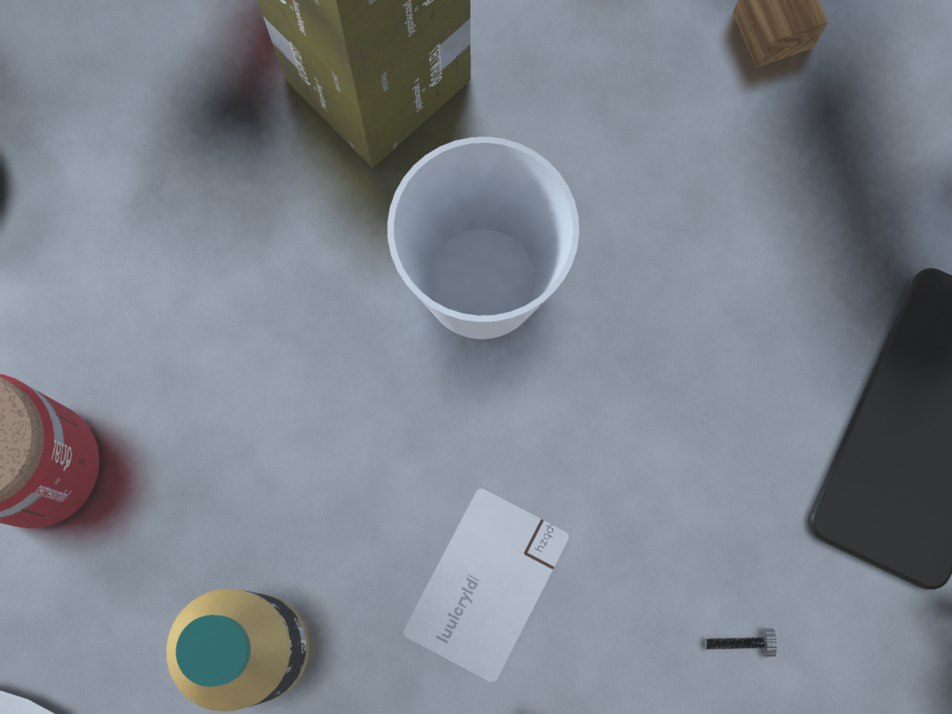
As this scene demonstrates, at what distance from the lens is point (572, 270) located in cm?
78.2

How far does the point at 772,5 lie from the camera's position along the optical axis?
2.538 feet

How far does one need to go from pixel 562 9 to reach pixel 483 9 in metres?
0.044

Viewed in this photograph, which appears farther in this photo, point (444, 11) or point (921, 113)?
point (921, 113)

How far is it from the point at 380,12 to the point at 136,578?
0.321 m

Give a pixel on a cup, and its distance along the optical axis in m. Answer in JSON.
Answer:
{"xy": [483, 234], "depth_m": 0.781}

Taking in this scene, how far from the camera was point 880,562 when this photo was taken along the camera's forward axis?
744 mm

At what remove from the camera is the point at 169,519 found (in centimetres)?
75.6

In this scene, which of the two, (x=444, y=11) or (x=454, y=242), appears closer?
(x=444, y=11)

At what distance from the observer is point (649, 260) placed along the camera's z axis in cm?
78.3

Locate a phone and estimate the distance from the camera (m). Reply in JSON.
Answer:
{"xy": [900, 449], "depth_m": 0.755}

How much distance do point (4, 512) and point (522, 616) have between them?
0.261 metres

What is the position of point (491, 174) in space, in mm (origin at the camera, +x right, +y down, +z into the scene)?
(8, -90, 716)

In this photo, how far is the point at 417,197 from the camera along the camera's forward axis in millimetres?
704

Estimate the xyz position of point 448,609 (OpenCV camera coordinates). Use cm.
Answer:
(-1.4, 13.0, 74.7)

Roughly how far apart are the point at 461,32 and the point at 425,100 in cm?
5.3

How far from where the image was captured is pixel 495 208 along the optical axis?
754mm

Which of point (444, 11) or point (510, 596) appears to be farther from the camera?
point (510, 596)

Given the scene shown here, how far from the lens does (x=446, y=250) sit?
2.557ft
